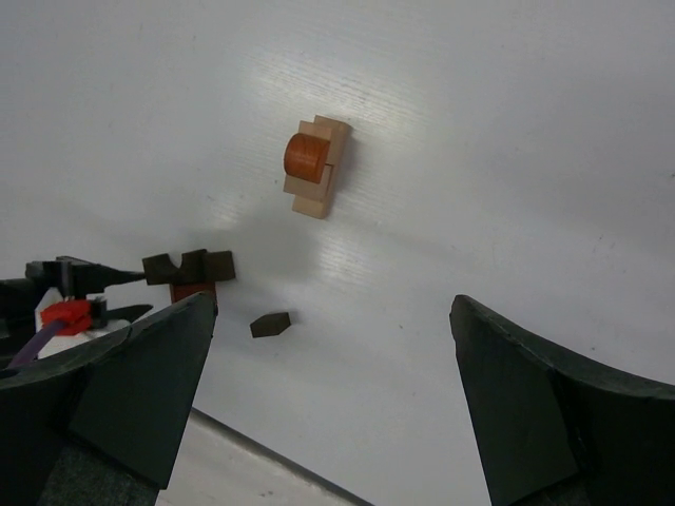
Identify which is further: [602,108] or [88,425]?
[602,108]

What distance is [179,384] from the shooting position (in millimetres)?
121

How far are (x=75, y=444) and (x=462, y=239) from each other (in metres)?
0.330

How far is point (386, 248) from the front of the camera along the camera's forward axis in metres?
0.385

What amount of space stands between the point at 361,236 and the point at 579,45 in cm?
23.3

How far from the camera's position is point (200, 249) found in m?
0.441

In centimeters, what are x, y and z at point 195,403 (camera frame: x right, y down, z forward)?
(-17.4, 17.6, 47.7)

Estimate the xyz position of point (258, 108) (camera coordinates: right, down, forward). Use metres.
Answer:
(-0.084, -0.137, 0.398)

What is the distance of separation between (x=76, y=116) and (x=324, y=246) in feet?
1.056

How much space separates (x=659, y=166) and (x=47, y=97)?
60.9cm

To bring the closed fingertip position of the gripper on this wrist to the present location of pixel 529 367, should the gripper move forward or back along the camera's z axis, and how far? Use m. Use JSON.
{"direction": "back", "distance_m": 0.065}

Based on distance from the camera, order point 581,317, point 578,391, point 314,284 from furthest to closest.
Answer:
point 314,284
point 581,317
point 578,391

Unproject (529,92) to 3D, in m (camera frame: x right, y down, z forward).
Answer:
(0.149, -0.128, 0.332)

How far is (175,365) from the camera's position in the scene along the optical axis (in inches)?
4.63

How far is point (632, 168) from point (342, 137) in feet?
0.771

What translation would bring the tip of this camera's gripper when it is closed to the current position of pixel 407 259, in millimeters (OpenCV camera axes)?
(62, -10, 232)

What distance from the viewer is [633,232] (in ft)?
1.073

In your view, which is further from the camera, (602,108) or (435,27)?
(435,27)

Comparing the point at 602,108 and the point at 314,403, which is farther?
the point at 314,403

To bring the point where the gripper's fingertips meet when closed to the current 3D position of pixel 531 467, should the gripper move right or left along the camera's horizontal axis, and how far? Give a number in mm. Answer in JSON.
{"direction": "right", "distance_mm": 43}

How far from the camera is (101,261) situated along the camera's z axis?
0.482 m

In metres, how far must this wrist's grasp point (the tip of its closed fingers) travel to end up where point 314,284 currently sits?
0.263

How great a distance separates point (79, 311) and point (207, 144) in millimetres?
231

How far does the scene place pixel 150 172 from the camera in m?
0.443

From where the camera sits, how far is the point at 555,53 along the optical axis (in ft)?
1.058

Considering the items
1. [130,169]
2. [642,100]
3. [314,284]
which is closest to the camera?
[642,100]

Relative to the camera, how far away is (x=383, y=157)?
14.68 inches
